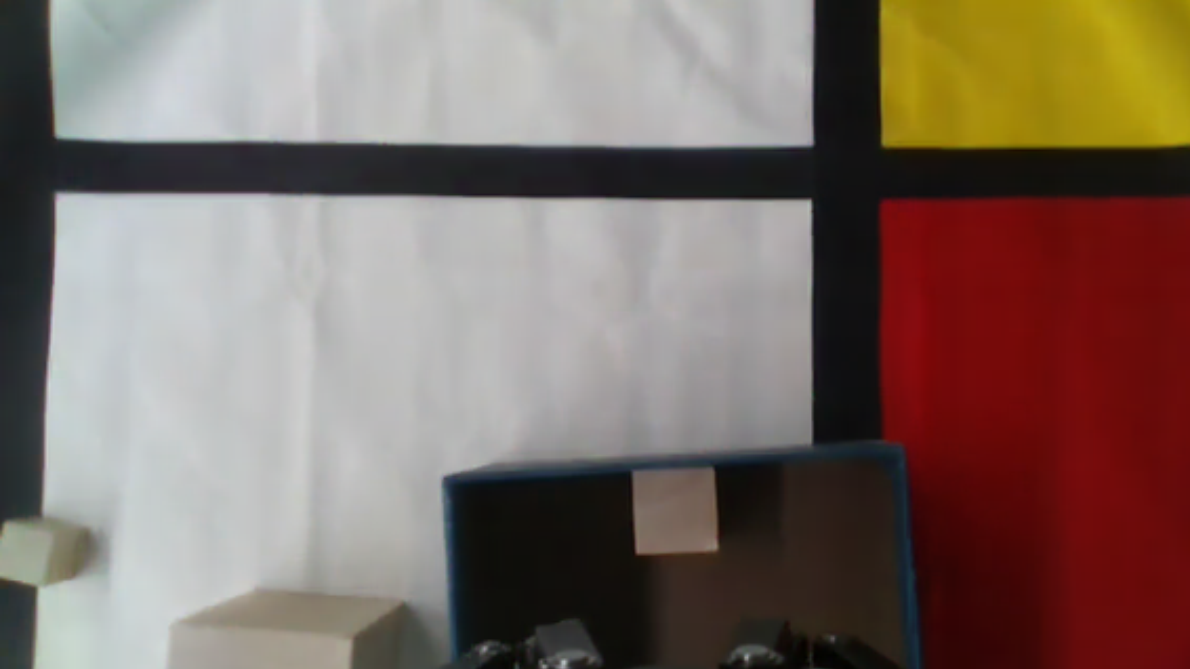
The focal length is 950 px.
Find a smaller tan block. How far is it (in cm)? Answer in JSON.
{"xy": [38, 552], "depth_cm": 33.9}
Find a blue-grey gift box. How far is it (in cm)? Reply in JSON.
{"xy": [482, 552], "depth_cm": 33.5}
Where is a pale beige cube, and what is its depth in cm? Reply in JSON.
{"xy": [284, 663], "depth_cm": 28.9}
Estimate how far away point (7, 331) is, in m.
0.348
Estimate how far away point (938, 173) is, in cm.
35.7
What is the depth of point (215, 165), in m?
0.353
